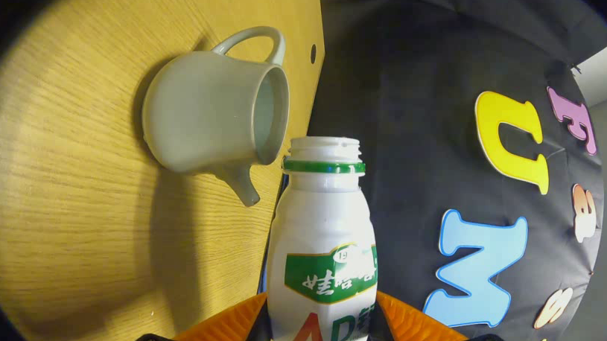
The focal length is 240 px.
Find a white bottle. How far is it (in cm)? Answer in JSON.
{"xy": [322, 249], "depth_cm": 9.2}
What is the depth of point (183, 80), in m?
0.072
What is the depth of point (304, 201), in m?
0.099
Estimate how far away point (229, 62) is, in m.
0.076
